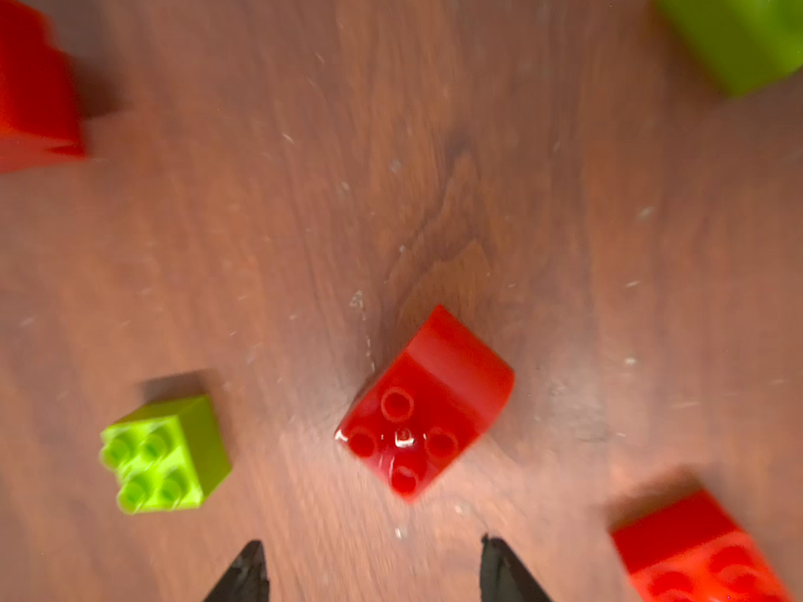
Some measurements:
**If a tool must reach the red sloped brick seen at (424, 406) from the side facing the lime green brick seen at (165, 452), is that left or right, from the camera's view?**
left

**If you trim the photo inward from its right edge, which gets cut off first, the red sloped brick seen at (424, 406) or the lime green brick seen at (165, 452)?**
the red sloped brick

